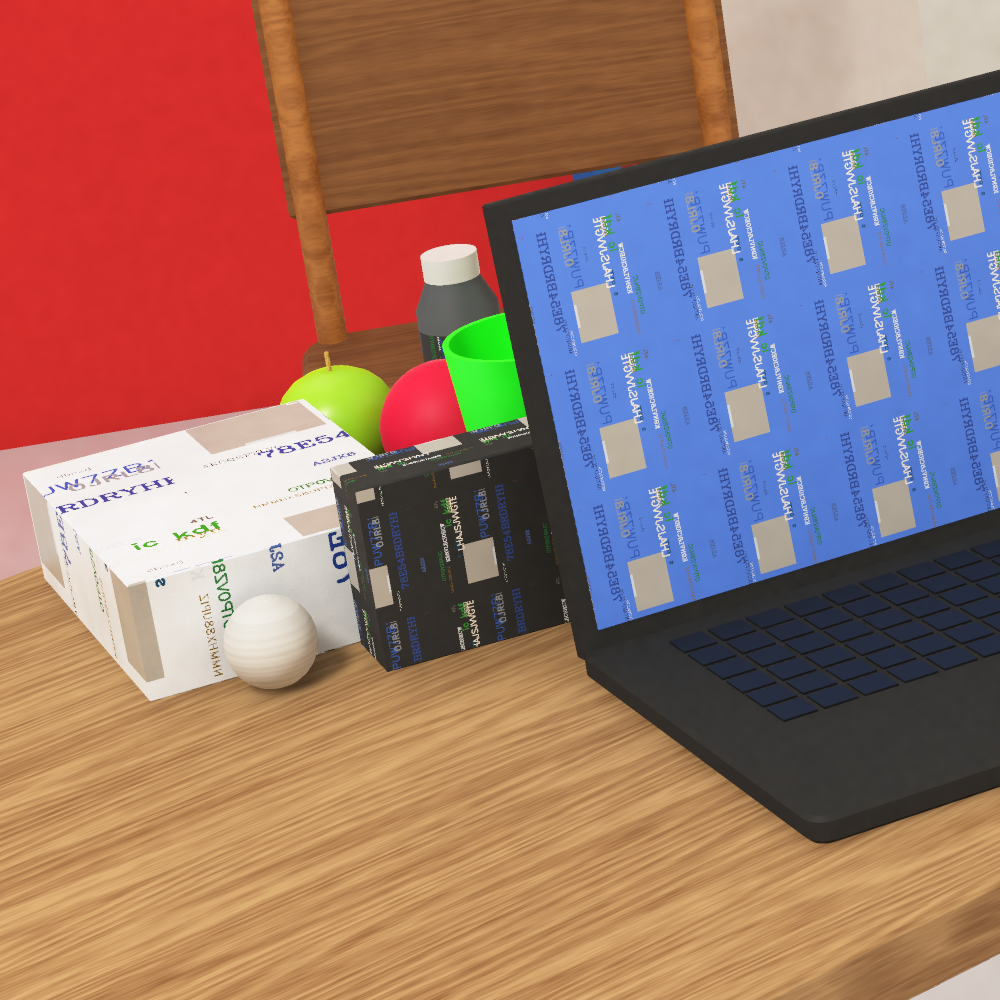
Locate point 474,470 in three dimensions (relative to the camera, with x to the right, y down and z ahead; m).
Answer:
(-0.011, -0.013, 1.650)

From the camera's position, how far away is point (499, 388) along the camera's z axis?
172.5 centimetres

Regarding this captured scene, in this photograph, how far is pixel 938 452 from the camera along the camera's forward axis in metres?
1.67

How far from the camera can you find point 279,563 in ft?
5.50

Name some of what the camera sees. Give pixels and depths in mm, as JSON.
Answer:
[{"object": "box", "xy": [198, 539], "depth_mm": 1696}]

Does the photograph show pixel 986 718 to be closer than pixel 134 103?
Yes

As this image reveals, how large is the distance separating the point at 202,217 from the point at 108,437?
0.31 m

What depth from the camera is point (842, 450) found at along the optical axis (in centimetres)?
165.1

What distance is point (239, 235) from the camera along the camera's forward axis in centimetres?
469.6

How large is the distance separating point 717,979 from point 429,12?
2087mm

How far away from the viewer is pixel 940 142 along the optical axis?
1.65 m

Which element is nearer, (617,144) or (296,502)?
(296,502)

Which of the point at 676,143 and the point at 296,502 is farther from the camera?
the point at 676,143

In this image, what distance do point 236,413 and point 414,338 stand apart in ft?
4.59

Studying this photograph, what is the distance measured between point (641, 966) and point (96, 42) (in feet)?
11.07

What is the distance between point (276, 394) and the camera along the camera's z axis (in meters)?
4.77

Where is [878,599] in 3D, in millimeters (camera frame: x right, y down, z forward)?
(167, 44, 1622)

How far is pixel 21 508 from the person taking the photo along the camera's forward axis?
454.4 centimetres
